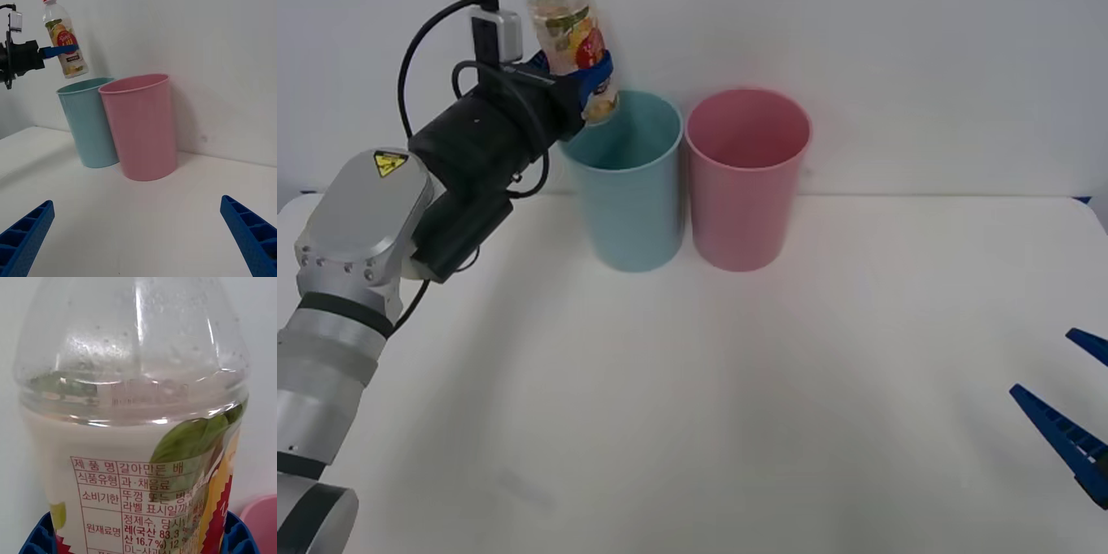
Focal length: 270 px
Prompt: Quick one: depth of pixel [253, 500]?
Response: Around 29.2 cm

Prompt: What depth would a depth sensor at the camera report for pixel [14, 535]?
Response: Around 18.3 cm

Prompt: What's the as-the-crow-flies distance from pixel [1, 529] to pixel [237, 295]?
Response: Around 24.8 cm

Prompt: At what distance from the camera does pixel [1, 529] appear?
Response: Around 17.9 cm

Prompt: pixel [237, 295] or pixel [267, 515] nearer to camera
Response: Pixel [237, 295]

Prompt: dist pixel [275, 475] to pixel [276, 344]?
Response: Around 14.5 cm

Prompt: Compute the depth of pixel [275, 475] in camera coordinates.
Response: Around 30.0 cm

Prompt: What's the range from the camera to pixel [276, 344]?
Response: Around 24.9 cm

